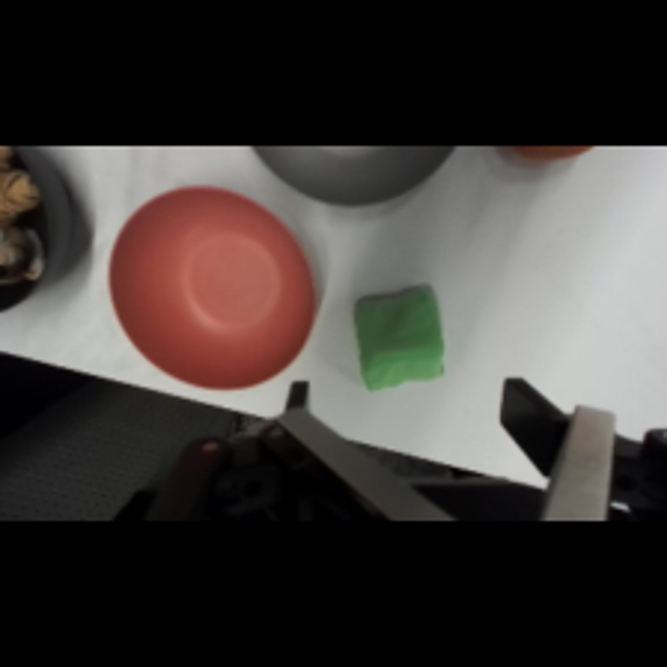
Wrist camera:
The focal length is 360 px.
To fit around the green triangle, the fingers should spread 0.076 meters.
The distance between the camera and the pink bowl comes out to 0.361 meters.
